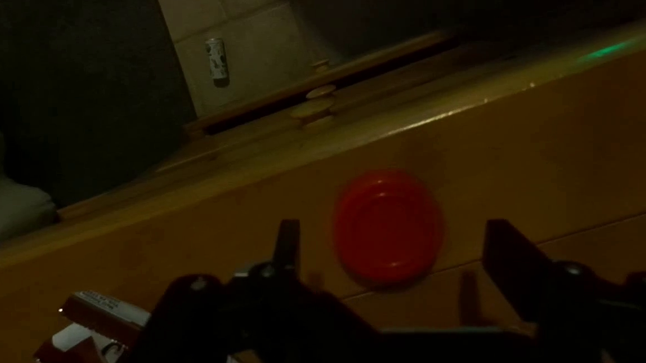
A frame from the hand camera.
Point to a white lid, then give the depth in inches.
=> Not in view.
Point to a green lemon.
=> Not in the image.
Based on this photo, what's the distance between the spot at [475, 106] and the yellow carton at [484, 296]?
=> No yellow carton visible.
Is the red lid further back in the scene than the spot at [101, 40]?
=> No.
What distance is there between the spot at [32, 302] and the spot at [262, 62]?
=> 33.9 inches.
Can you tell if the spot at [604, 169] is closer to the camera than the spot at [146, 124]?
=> Yes.
